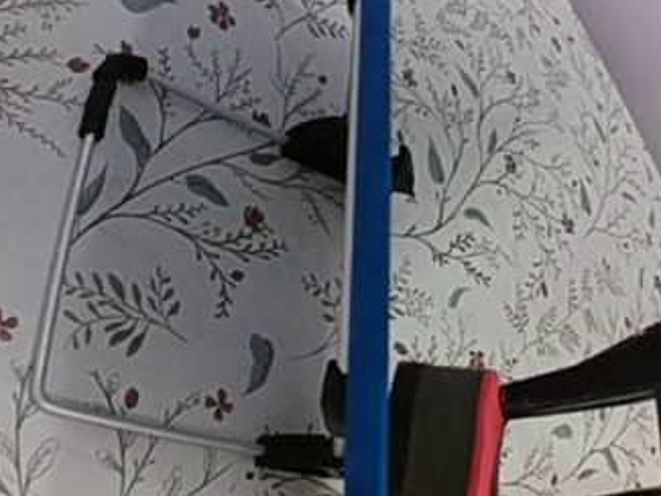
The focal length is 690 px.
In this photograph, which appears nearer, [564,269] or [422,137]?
[422,137]

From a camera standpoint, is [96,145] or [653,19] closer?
[96,145]

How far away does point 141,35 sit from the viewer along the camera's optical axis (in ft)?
0.992

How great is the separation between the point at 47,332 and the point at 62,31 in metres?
0.129

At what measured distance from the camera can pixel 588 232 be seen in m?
0.534

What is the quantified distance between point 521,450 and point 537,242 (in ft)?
0.504

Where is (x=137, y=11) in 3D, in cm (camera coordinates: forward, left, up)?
(30.5, 9.2, 11.0)

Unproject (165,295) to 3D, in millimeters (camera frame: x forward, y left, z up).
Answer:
(273, 66, -20)

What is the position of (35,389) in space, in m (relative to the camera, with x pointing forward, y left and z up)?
(0.227, 0.103, -0.051)

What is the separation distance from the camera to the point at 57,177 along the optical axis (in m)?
0.256

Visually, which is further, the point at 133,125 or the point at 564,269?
the point at 564,269

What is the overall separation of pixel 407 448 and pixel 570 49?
24.10 inches

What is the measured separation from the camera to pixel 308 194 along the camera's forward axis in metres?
0.343

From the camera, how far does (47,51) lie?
0.267 meters

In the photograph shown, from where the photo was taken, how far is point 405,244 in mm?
380

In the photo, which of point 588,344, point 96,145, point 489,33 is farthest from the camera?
point 489,33

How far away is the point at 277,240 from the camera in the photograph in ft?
1.051

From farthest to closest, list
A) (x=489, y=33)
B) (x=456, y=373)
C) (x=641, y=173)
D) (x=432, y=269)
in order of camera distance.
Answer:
1. (x=641, y=173)
2. (x=489, y=33)
3. (x=432, y=269)
4. (x=456, y=373)

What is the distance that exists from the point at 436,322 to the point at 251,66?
16.9 cm

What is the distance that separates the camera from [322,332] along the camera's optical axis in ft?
1.053

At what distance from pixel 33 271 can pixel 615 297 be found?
44.9cm

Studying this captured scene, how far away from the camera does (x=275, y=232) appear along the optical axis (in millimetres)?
322

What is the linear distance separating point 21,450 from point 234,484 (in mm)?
88
